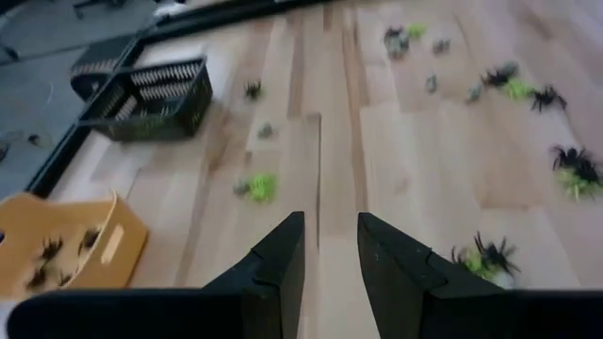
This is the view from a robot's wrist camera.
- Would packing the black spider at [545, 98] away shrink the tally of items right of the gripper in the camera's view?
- Yes
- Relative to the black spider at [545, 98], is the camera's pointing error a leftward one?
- Yes
